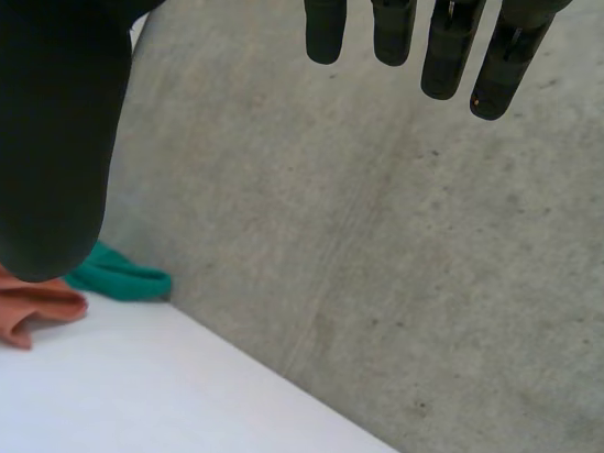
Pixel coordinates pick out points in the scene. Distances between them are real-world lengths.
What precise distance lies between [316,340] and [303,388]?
8.1 cm

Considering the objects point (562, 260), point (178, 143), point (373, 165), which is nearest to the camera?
point (562, 260)

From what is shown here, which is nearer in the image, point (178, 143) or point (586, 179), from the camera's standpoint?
point (586, 179)

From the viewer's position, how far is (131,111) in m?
0.890

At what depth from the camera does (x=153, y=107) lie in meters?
0.868

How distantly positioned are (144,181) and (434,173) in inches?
21.80

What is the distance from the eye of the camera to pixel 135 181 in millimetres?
871

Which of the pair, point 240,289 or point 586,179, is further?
point 240,289

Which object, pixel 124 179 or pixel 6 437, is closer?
pixel 6 437

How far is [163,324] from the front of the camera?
71.5 centimetres

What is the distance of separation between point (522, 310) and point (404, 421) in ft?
0.770

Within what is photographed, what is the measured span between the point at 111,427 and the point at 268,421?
20.6 cm

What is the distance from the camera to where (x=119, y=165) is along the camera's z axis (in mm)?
891

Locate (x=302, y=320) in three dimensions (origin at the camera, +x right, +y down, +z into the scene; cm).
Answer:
(0.0, 15.4, 71.4)

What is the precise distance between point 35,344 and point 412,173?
1.802 feet

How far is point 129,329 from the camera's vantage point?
645mm

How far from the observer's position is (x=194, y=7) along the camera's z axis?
0.846 m

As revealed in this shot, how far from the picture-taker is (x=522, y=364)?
0.587 m

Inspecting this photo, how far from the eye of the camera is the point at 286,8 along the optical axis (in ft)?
2.517

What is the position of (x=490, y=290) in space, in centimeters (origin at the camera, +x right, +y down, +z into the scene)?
(26.6, 9.1, 60.9)

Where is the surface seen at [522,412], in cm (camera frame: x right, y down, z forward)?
(29.8, 25.2, 58.3)

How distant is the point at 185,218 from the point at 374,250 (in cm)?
36.5

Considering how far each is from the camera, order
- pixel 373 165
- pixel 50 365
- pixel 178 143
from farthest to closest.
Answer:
pixel 178 143 > pixel 373 165 > pixel 50 365
